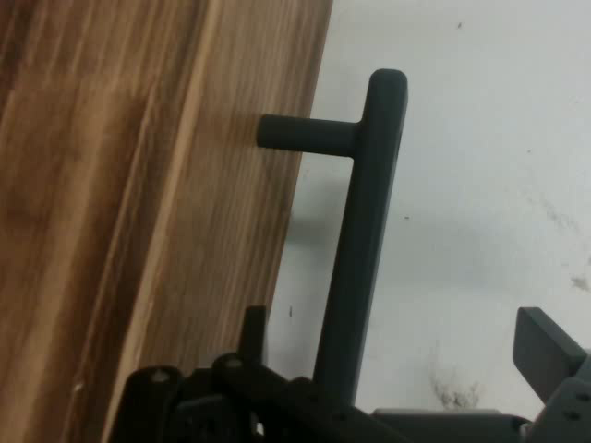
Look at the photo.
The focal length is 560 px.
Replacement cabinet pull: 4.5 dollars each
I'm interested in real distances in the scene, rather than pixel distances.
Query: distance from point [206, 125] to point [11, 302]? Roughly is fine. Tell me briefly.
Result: About 75 mm.
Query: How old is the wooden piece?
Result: Can't tell from the photo.
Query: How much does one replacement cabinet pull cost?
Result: One replacement cabinet pull costs 4.5 dollars.
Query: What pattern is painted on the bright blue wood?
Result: The wood isn't blue; it is brown with a visible grain.
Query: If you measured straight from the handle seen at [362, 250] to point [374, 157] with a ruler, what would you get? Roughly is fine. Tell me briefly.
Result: ~35 mm
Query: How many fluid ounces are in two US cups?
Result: Two US cups hold 16 US fluid ounces.
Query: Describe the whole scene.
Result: A dark bar handle is attached to the edge of a brown wooden piece by a short post. Behind it is a pale surface with some dark smudges and specks. Parts of a black gripper are visible along the bottom and at the lower right.
